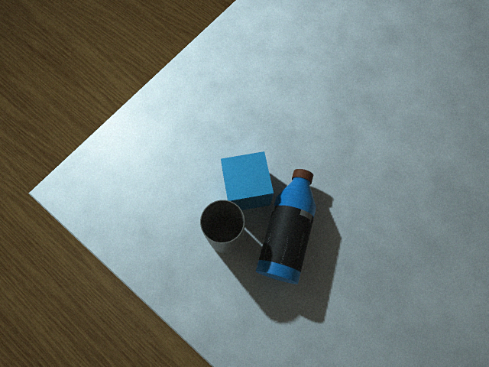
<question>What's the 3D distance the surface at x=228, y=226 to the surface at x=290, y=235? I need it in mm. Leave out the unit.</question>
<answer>101</answer>
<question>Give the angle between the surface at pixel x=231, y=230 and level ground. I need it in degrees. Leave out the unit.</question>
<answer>0</answer>
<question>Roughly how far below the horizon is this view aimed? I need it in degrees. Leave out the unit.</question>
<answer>71</answer>
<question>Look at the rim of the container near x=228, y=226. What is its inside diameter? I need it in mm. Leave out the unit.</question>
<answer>53</answer>
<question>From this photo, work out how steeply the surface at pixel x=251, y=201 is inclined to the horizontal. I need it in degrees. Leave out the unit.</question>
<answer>90</answer>
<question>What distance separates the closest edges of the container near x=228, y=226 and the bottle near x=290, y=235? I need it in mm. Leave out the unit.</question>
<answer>29</answer>
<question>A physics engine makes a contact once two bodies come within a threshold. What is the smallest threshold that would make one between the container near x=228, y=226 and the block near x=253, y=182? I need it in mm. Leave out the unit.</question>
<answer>8</answer>
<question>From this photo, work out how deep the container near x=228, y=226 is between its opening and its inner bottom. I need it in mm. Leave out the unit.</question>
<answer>88</answer>
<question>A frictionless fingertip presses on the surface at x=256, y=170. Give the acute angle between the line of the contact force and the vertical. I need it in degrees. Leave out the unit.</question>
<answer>0</answer>
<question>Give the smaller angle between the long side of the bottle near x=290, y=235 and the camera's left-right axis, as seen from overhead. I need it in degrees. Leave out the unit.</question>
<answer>73</answer>
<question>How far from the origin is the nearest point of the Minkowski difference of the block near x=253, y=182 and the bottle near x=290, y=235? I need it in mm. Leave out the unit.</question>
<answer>5</answer>
